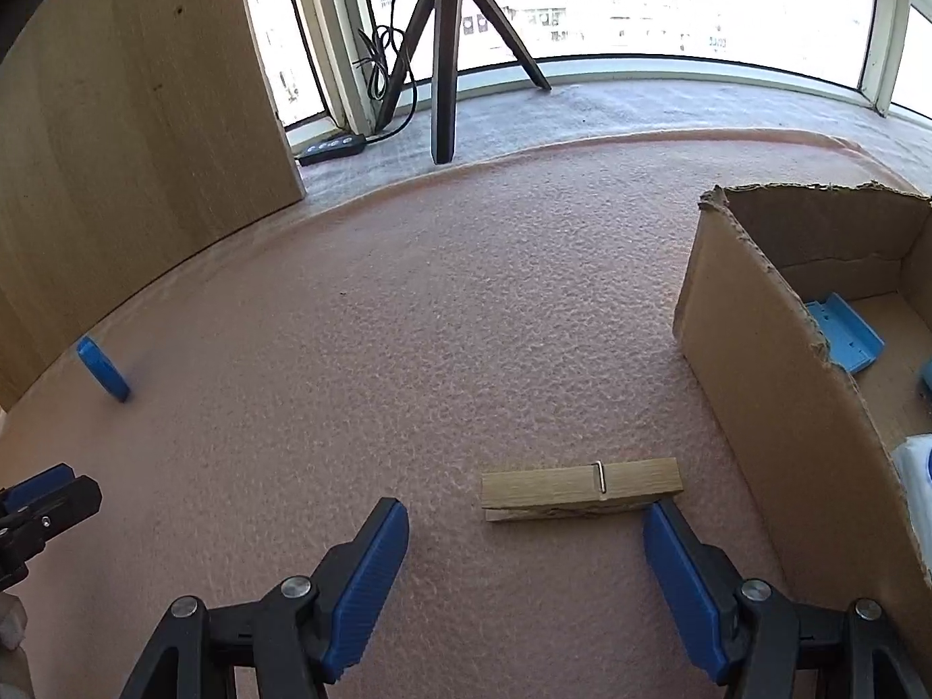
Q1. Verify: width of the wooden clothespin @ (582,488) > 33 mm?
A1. no

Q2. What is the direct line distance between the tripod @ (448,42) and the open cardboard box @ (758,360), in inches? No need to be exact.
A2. about 12 in

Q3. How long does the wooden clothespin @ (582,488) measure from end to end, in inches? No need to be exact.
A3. about 2 in

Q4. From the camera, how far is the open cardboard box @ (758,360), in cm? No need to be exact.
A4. about 10 cm

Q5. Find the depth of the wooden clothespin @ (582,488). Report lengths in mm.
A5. about 116 mm

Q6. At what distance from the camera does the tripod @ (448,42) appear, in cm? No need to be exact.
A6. about 22 cm

